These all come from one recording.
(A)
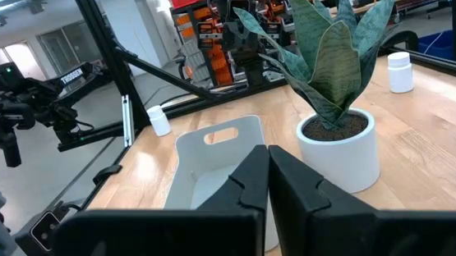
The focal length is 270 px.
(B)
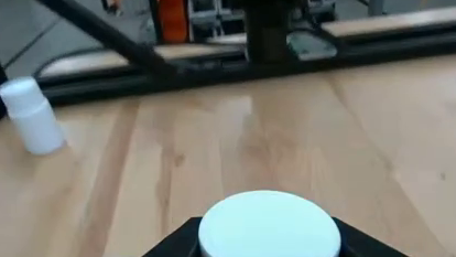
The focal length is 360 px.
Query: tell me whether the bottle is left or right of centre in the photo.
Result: left
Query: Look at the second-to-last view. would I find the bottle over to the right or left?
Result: right
